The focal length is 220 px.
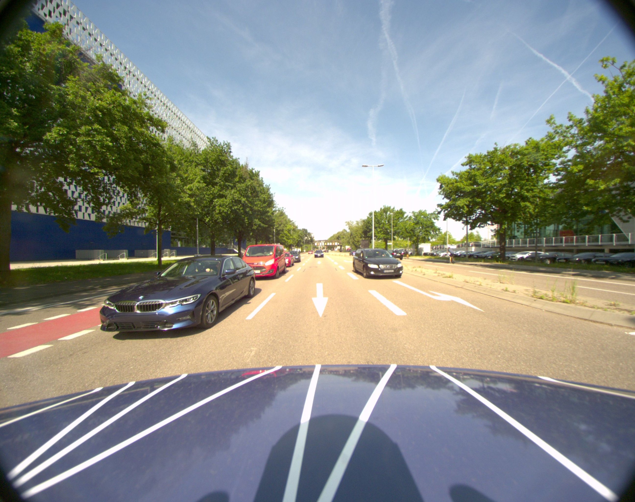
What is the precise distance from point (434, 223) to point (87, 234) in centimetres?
4968

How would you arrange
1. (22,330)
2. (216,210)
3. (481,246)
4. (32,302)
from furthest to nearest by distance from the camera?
1. (481,246)
2. (216,210)
3. (32,302)
4. (22,330)

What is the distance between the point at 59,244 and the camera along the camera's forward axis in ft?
78.8

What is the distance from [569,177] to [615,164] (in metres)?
1.74

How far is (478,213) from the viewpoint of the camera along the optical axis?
24172mm

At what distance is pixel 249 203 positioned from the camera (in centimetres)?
2884

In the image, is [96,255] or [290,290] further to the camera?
[96,255]

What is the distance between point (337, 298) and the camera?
7.51 metres

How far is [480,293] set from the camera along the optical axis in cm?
700

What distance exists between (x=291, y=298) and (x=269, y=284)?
11.9 feet

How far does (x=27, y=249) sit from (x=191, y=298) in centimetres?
3081

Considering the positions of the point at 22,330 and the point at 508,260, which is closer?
the point at 22,330

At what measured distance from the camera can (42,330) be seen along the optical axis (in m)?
5.16

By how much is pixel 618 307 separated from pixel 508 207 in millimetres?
18147

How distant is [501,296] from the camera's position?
6.36m

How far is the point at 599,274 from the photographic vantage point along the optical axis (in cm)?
1318

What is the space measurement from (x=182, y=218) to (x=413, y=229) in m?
35.7

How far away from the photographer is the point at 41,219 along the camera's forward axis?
22.5 m

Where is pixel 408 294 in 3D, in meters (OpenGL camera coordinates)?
(3.13, -1.41, -7.82)

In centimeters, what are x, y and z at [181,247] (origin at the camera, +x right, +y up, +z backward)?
(-2779, 125, -4527)

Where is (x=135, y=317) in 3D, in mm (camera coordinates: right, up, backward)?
(-3027, -1049, -3676)

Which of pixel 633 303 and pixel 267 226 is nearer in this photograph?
pixel 633 303

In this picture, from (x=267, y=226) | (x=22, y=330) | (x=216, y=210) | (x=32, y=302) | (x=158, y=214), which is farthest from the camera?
(x=267, y=226)
